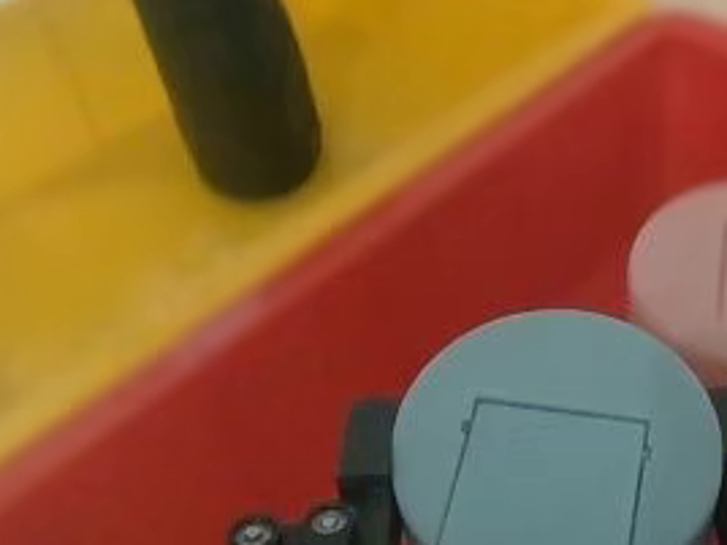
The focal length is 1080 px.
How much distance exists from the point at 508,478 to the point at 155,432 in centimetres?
10.8

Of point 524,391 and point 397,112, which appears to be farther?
point 397,112

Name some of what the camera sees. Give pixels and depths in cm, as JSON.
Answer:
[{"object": "grey-capped jar", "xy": [554, 462], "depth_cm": 15.3}]

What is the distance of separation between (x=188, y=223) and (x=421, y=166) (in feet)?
0.42

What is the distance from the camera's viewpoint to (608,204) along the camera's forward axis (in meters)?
0.31

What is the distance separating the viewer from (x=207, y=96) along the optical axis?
34.2 centimetres

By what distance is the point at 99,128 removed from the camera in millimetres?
407

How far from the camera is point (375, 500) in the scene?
0.16 metres

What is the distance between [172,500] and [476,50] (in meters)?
0.20

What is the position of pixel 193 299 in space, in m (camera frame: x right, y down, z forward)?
(-0.038, 0.006, 0.251)

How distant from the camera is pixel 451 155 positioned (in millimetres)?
271

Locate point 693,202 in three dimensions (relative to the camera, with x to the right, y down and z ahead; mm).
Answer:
(71, -15, 224)

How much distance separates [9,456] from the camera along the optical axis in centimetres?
23.0

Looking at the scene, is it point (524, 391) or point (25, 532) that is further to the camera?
point (25, 532)

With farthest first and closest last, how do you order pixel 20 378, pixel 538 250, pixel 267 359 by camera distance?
1. pixel 20 378
2. pixel 538 250
3. pixel 267 359

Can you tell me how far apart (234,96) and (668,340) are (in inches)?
7.19

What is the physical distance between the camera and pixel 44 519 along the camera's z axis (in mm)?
230

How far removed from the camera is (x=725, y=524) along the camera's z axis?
149mm
